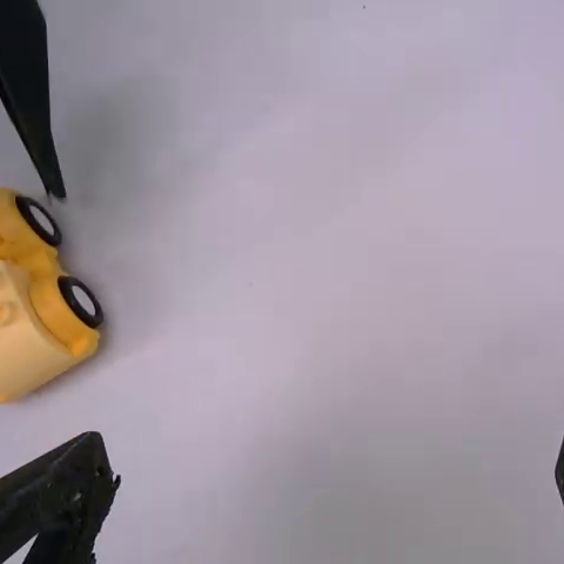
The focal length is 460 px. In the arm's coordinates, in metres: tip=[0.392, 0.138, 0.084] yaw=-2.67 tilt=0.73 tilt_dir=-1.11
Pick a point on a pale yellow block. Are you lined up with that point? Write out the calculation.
Pale yellow block: at (7, 351)
Going straight down, the gripper lands at: (333, 436)
Offset right in the picture ≈ -0.132 m
Offset up in the picture ≈ 0.034 m
Picture right, in the arm's axes = (cos(yaw), sin(yaw)) = (cos(-2.67), sin(-2.67)) = (-0.891, -0.454)
Picture up, in the arm's axes = (-sin(yaw), cos(yaw)) = (0.454, -0.891)
Move = offset right × picture right + offset up × picture up = -0.132 × (-0.891, -0.454) + 0.034 × (0.454, -0.891) = (0.133, 0.030) m
Goal = tip + move = (0.392, 0.138) + (0.133, 0.030) = (0.525, 0.168) m
Length of the move = √(0.133² + 0.030²) = 0.136 m
Lined up (within 0.02 m)? 0.136 ≥ 0.02, so no
